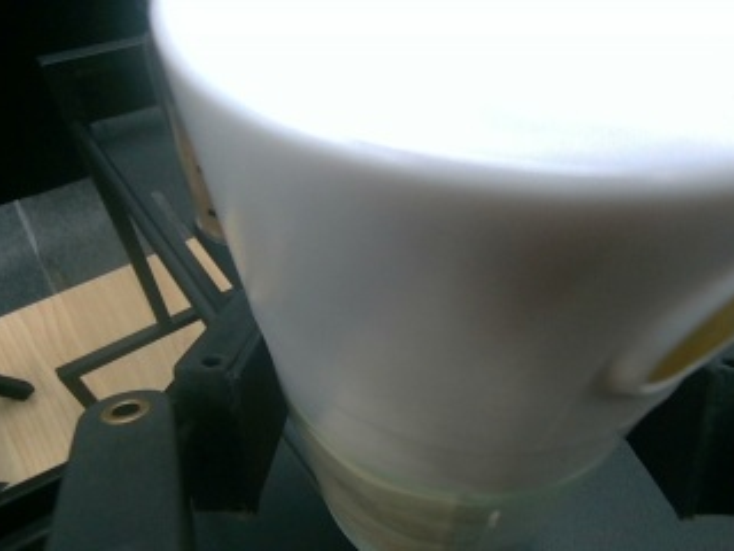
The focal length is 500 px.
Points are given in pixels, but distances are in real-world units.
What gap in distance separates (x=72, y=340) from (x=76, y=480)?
1.903ft

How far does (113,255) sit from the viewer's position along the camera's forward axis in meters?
1.455

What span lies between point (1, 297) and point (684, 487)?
1610 millimetres

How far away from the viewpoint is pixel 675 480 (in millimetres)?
75

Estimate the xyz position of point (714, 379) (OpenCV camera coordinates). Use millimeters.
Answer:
(49, 15, 67)

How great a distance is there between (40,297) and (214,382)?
151.8 cm

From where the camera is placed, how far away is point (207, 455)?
0.077 metres

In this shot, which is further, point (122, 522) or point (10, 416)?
point (10, 416)

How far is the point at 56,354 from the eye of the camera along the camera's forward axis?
1.796ft

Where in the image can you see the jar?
(489,262)

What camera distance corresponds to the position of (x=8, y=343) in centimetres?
55.7

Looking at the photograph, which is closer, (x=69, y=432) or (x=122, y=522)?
(x=122, y=522)

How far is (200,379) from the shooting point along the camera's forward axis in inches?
2.88

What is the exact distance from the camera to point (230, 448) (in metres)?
0.076

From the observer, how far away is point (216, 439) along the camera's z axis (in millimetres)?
75

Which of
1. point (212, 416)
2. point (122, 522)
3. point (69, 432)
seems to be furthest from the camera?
point (69, 432)

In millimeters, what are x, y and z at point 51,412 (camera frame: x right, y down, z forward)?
(-304, 132, 501)

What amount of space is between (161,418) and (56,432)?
513 millimetres
